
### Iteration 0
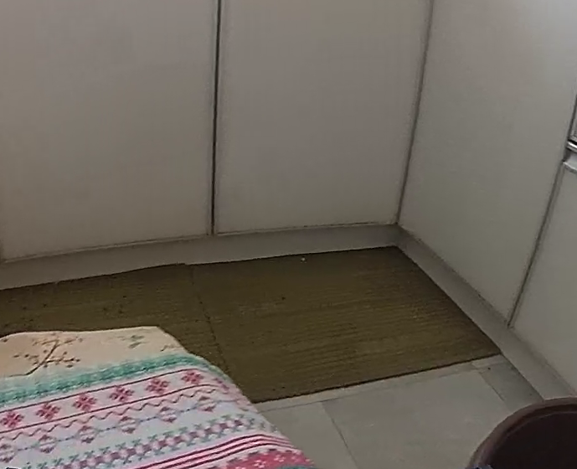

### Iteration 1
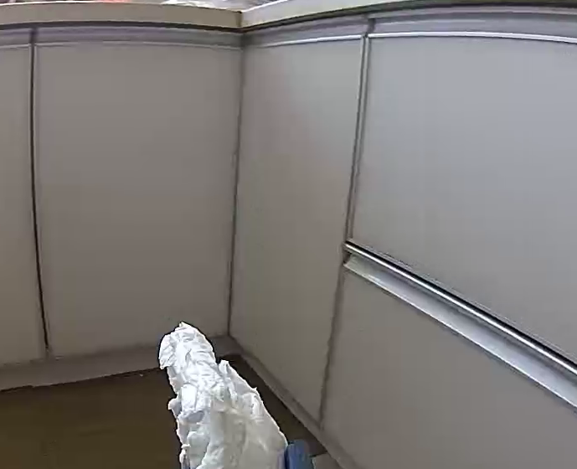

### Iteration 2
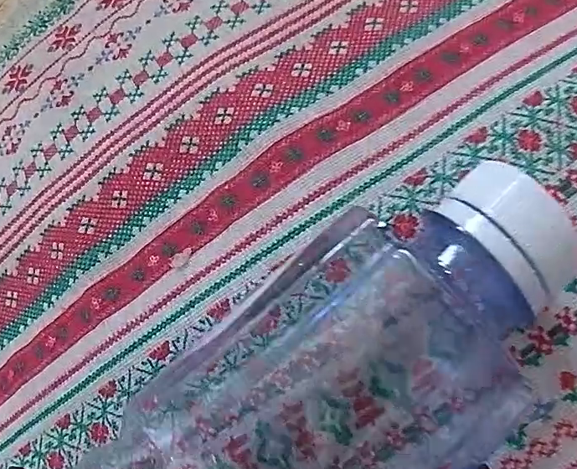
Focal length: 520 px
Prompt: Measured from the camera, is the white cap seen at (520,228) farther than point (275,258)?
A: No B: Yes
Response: A: No

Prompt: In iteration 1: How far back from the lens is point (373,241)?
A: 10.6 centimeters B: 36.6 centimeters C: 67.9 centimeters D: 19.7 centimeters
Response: C: 67.9 centimeters

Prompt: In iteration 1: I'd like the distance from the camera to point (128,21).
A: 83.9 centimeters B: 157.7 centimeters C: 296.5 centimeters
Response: A: 83.9 centimeters

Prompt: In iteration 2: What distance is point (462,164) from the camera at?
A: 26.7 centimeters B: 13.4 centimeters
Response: B: 13.4 centimeters

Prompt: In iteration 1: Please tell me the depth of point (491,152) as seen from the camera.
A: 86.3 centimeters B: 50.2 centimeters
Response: B: 50.2 centimeters

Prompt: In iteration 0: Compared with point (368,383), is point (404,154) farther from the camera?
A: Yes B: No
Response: A: Yes

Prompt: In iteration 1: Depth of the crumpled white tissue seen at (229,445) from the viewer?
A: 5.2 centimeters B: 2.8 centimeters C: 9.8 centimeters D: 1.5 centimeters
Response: C: 9.8 centimeters

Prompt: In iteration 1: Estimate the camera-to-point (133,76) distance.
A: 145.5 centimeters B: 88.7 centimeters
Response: B: 88.7 centimeters

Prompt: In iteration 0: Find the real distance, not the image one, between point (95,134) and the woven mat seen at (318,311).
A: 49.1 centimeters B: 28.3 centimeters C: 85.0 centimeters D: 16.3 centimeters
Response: A: 49.1 centimeters

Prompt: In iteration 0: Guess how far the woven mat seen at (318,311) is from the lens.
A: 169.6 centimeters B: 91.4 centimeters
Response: B: 91.4 centimeters

